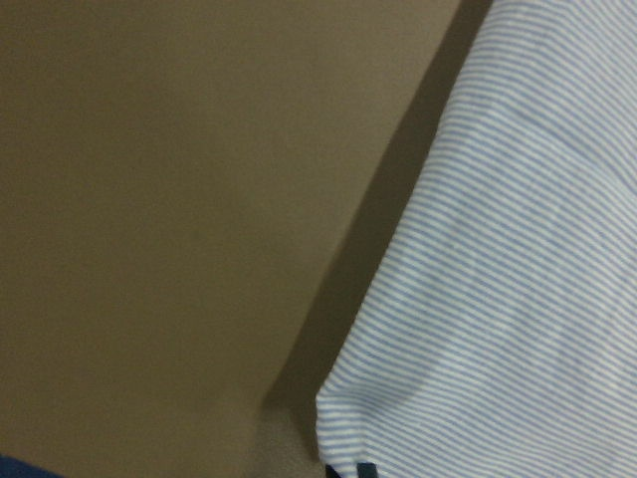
The Euclidean distance from the surface at (595, 363) to the surface at (141, 74) measures 172 mm.
The distance separating the surface at (619, 285) and the surface at (376, 375) is roughly 90 mm.
The surface at (320, 125) and the surface at (487, 207) are 58 mm apart.
